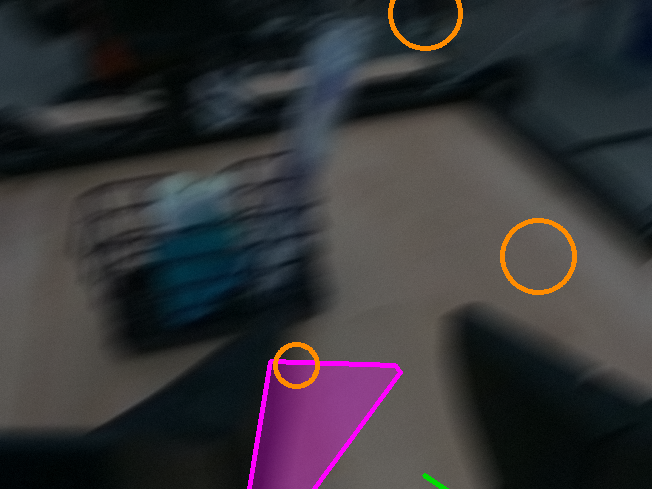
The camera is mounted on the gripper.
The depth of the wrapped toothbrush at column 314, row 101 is 12.6 in.
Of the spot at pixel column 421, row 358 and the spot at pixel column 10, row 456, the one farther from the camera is the spot at pixel column 421, row 358.
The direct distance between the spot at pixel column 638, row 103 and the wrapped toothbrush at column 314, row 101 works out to 108.0 in.
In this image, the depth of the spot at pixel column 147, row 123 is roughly 24.2 in.
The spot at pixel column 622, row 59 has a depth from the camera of 116.0 in.
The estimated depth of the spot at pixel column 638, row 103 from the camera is 98.8 in.
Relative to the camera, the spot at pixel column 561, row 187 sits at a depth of 20.4 in.
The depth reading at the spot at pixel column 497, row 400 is 3.3 in.
